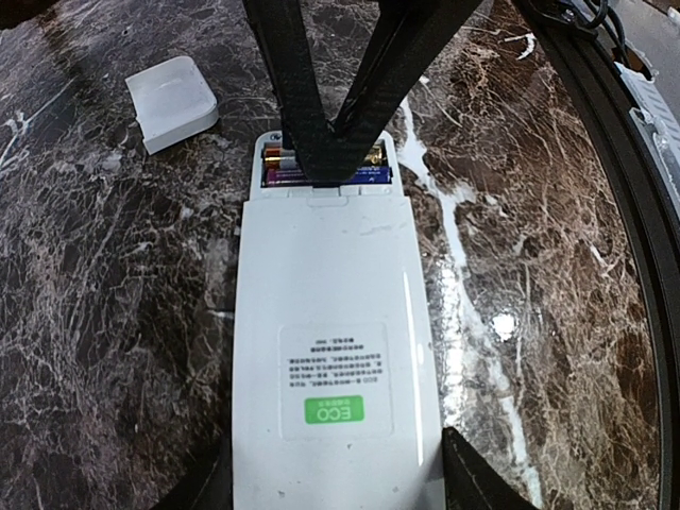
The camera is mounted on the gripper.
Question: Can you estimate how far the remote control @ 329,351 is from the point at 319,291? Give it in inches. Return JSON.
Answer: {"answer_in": 0.7}

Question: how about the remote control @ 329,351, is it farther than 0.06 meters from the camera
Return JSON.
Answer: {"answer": true}

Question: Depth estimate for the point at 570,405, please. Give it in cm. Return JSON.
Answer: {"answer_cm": 10.4}

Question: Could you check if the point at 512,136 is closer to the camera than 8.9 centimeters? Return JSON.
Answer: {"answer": false}

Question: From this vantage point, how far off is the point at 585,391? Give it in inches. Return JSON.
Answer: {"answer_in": 4.2}

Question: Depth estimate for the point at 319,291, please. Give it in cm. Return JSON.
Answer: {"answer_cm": 10.1}

